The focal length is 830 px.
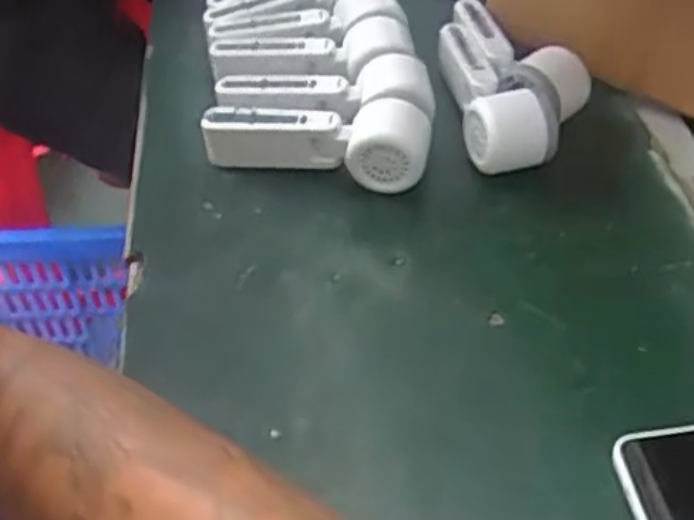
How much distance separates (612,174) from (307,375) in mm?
281

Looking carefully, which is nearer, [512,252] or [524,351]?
[524,351]

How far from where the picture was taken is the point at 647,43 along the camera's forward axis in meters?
0.801

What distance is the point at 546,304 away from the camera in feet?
1.805

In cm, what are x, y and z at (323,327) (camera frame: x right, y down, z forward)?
(-1.5, 4.4, 53.8)

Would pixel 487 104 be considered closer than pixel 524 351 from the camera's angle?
No

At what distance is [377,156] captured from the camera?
1.955ft

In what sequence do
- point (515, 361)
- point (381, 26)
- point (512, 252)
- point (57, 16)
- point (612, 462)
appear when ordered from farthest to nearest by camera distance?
point (57, 16) → point (381, 26) → point (512, 252) → point (515, 361) → point (612, 462)

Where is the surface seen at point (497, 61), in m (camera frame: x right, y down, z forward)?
(0.121, -0.160, 0.671)

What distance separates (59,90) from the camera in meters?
1.009

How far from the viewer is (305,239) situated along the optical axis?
1.953 ft

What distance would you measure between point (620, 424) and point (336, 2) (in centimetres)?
45.7

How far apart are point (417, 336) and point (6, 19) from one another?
726mm

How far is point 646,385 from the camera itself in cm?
49.8

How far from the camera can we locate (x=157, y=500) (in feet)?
1.028

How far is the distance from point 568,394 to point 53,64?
2.523 feet

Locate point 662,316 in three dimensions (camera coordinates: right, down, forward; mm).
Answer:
(202, 36, 535)

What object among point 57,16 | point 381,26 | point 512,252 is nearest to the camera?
point 512,252

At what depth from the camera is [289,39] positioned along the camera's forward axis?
27.95 inches

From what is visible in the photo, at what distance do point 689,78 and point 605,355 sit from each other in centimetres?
44.8

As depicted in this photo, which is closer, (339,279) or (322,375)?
(322,375)

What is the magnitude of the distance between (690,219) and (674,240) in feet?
0.071

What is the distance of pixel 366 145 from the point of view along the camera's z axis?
23.49 inches
